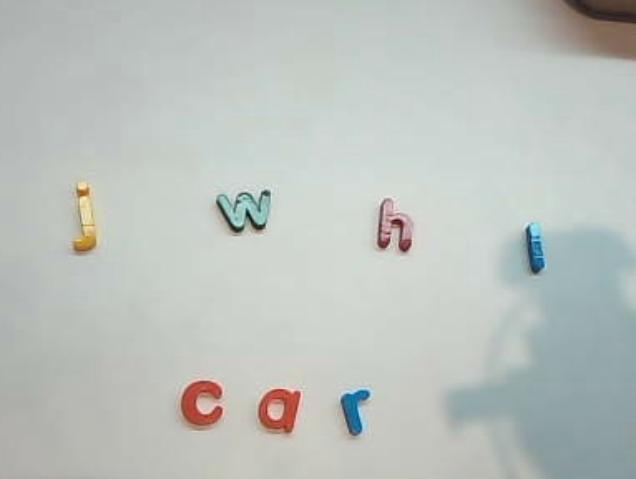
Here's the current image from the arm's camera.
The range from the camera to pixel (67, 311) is 0.418m.
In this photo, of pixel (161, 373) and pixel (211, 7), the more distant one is pixel (211, 7).
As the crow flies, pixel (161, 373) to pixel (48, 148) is 0.152m.
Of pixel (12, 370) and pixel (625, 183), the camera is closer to pixel (12, 370).
